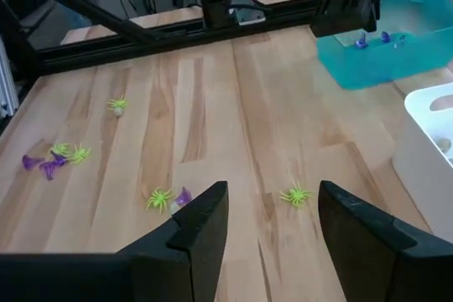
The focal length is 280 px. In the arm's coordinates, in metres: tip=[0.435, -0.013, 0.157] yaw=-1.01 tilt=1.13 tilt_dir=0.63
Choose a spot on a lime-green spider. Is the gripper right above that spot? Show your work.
Lime-green spider: pixel (295, 194)
Where the gripper would land: below the image
Offset right in the image ≈ 0.011 m
Offset up in the image ≈ 0.103 m
Image right, in the arm's axes = (cos(yaw), sin(yaw)) = (cos(-1.01), sin(-1.01)) = (0.532, -0.847)
Image up, in the arm's axes = (-sin(yaw), cos(yaw)) = (0.847, 0.532)
Move = offset right × image right + offset up × image up = 0.011 × (0.532, -0.847) + 0.103 × (0.847, 0.532) = (0.093, 0.045) m
Target = tip + move = (0.435, -0.013) + (0.093, 0.045) = (0.528, 0.032) m
Distance to move = √(0.093² + 0.045²) = 0.103 m
Lined up (within 0.02 m)? 0.103 ≥ 0.02, so no
